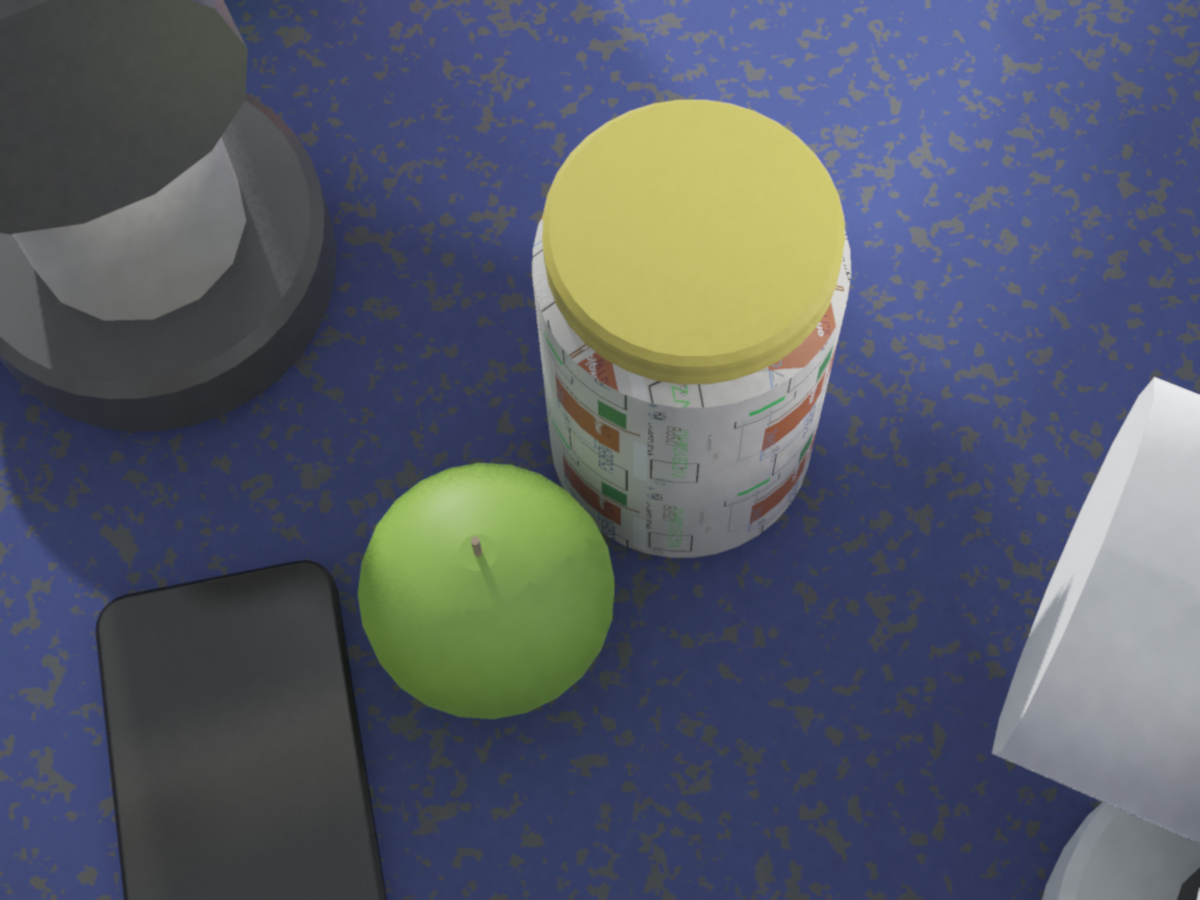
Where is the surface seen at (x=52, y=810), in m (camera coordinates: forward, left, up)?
(0.576, 0.168, -0.111)

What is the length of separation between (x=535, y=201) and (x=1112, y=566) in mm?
277

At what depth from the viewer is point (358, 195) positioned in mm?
656

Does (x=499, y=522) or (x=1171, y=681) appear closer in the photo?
(x=1171, y=681)

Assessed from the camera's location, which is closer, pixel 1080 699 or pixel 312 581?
pixel 1080 699

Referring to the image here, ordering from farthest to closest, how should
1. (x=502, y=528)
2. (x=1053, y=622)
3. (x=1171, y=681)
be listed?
1. (x=502, y=528)
2. (x=1053, y=622)
3. (x=1171, y=681)

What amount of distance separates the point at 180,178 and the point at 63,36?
0.108m

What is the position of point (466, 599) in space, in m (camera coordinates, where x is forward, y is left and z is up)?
(0.528, 0.038, -0.042)

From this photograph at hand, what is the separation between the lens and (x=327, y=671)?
583 millimetres

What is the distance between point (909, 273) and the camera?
64.1 cm

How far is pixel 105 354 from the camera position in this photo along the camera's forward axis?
1.954 feet

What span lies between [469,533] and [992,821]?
18.4 cm

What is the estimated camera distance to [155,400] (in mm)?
597

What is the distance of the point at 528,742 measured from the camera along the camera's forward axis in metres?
0.582

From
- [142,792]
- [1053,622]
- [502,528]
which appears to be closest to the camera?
[1053,622]

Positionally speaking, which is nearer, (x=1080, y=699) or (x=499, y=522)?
(x=1080, y=699)

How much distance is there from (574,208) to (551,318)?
0.030m

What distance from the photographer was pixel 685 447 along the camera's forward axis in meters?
0.511

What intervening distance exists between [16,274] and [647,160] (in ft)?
0.764

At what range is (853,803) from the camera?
573mm

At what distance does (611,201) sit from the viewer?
487mm

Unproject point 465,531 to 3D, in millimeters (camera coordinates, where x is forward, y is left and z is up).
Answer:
(534, 38, -23)

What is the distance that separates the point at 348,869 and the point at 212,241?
198mm
